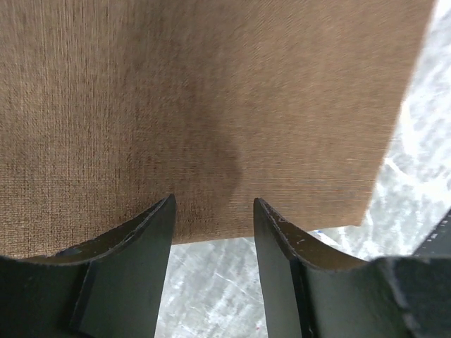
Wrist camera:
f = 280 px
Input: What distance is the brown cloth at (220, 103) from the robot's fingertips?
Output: Approximately 0.054 m
